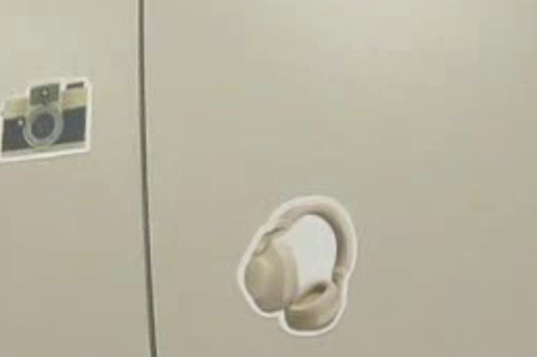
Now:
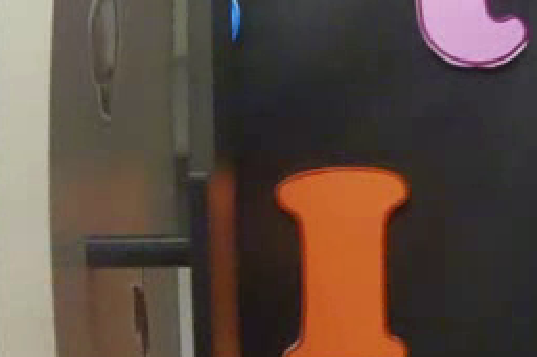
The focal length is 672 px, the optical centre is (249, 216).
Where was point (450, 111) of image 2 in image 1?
out of view
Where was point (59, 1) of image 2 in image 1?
moved
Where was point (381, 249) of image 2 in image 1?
out of view
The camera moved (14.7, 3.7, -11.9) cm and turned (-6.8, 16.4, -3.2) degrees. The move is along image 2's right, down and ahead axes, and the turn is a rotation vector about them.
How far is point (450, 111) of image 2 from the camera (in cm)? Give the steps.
Match in image 1: out of view, so can't triangulate
Depth: about 74.3 cm
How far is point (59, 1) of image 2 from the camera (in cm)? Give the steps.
Match in image 1: it moved, so can't triangulate
Depth: about 14.0 cm
